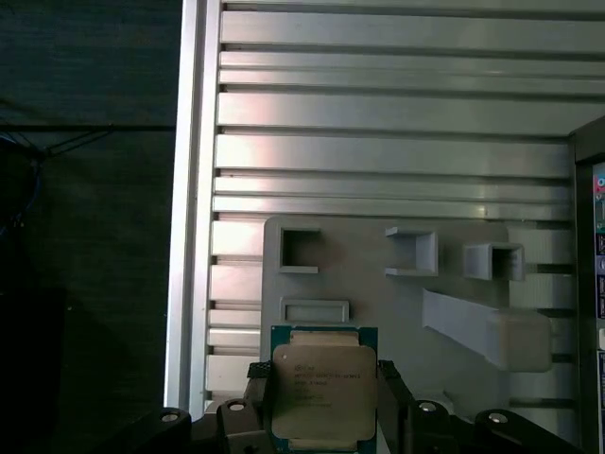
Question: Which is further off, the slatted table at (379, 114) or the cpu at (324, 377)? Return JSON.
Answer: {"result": "slatted table"}

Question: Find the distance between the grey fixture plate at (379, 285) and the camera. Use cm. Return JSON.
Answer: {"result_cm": 32.9}

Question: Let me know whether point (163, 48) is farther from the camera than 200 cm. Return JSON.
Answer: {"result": false}

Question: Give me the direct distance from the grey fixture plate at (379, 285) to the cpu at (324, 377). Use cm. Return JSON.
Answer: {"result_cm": 18.7}

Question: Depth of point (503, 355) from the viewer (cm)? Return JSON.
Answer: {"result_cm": 18.9}

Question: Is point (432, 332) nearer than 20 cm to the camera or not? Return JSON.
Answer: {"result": false}

